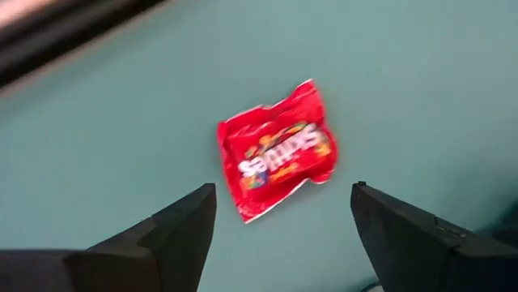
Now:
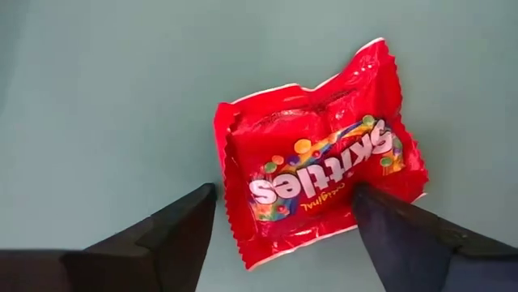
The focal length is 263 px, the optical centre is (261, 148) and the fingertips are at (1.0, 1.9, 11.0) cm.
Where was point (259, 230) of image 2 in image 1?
[248, 196]
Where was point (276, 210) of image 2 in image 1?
[255, 180]
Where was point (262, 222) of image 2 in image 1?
[249, 190]
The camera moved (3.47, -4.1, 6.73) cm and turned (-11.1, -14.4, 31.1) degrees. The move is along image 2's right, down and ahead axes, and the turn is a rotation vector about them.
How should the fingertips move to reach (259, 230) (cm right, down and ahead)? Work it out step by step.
In image 1: (248, 196)
Lens distortion: small
Corrected for the turn = (248, 196) rotated by (11.1, 14.4, -31.1) degrees = (325, 129)
Shift in y = 129 - 230 = -101 px
Pixels from centre = 129 - 148 = -19 px
Depth = (focal length · move down - pixels from centre · move ahead) / shift = (263 · (-4.1) - (-19) · 6.73) / (-101) = (-1078.3 - (-127.87)) / (-101) = -950.43 / (-101) = 9.4 cm
Right of the camera = (x - centre x) · depth / focal length = (259 - 261) · 9.4 / 263 = -0.1 cm
Down from the camera = (y - centre y) · depth / focal length = (230 - 148) · 9.4 / 263 = 2.9 cm
From the fingertips = (right, down, depth) - fingertips = (-0.1, 2.9, 9.4) - (1.0, 1.9, 11.0) = (-1.1, 1.0, -1.6) cm
Is that point where the fingertips would close? yes
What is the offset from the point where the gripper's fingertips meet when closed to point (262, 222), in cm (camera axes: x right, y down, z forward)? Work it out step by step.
In image 1: (249, 190)
Lens distortion: small
Corrected for the turn = (249, 190) rotated by (11.1, 14.4, -31.1) degrees = (323, 124)
Shift in y = 124 - 222 = -98 px
Pixels from centre = 124 - 148 = -24 px
Depth = (focal length · move down - pixels from centre · move ahead) / shift = (263 · (-4.1) - (-24) · 6.73) / (-98) = (-1078.3 - (-161.52)) / (-98) = -916.78 / (-98) = 9.4 cm
Right of the camera = (x - centre x) · depth / focal length = (262 - 261) · 9.4 / 263 = 0.0 cm
Down from the camera = (y - centre y) · depth / focal length = (222 - 148) · 9.4 / 263 = 2.6 cm
From the fingertips = (right, down, depth) - fingertips = (0.0, 2.6, 9.4) - (1.0, 1.9, 11.0) = (-1.0, 0.7, -1.6) cm
Is that point where the fingertips would close? yes
